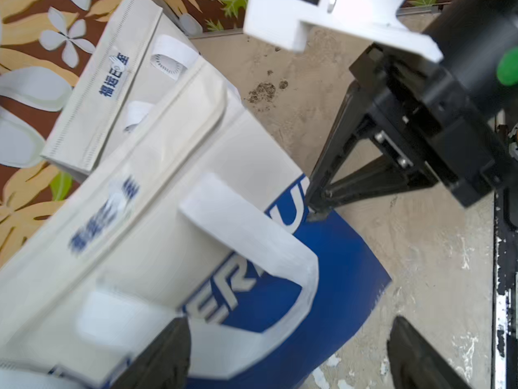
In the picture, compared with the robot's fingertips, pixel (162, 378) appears lower.
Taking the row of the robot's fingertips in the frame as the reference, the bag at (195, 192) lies above it.
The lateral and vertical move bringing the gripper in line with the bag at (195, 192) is 51 millimeters left and 14 millimeters up.
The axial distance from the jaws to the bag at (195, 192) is 68 millimeters.
